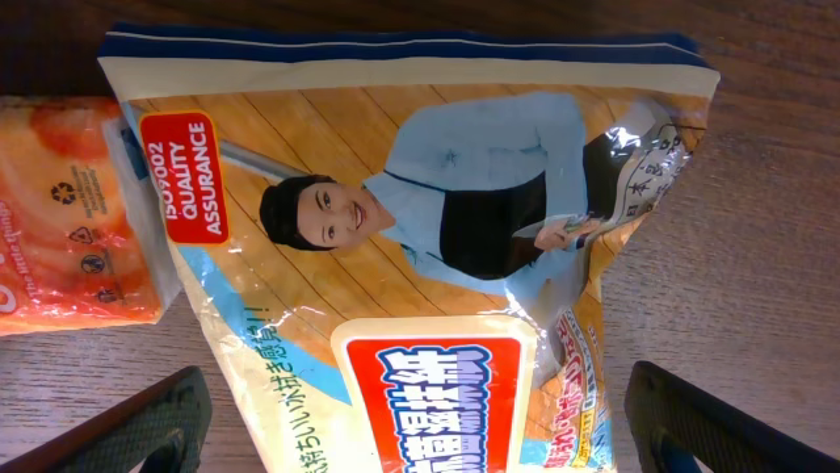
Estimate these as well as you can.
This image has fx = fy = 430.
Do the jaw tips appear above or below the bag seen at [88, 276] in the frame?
below
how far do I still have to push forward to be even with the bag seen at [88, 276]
13 mm
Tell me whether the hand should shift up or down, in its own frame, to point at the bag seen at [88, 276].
up
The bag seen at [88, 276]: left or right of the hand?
left
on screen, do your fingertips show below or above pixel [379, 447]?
above
